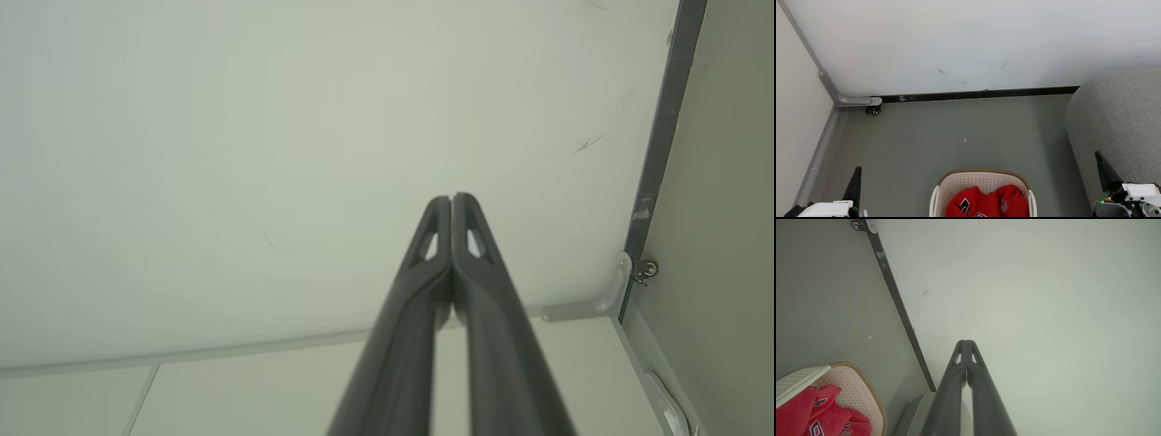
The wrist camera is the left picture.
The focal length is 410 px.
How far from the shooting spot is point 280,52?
2.154 feet

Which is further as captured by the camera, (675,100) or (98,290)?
(98,290)

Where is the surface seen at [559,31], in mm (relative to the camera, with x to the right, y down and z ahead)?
(282, -306, 624)

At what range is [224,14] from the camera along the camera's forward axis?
0.621 meters

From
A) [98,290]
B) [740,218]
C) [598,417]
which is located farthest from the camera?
[98,290]

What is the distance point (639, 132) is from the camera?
742 mm

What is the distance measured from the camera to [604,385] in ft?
2.914

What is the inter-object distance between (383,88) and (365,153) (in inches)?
5.38

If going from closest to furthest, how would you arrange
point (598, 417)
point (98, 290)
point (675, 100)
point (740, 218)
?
point (740, 218) < point (675, 100) < point (598, 417) < point (98, 290)

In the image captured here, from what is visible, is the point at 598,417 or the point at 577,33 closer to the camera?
the point at 577,33

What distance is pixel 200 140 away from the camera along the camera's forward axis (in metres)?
0.760

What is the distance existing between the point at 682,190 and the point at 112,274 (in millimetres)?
1226

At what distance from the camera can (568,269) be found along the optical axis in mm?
988

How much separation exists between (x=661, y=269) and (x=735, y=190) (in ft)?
1.043

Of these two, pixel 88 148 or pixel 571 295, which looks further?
pixel 571 295

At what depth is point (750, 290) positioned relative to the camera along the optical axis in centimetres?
59.5

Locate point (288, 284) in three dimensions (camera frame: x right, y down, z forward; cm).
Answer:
(-22.6, 15.4, 100.3)

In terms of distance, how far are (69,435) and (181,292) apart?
0.403m

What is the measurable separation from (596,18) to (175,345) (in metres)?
1.225

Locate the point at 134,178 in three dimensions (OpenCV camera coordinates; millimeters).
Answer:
(-468, -77, 810)

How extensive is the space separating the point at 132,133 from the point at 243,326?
55.6cm

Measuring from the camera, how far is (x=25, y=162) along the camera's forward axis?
0.786 meters

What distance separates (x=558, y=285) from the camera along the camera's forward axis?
1024 millimetres
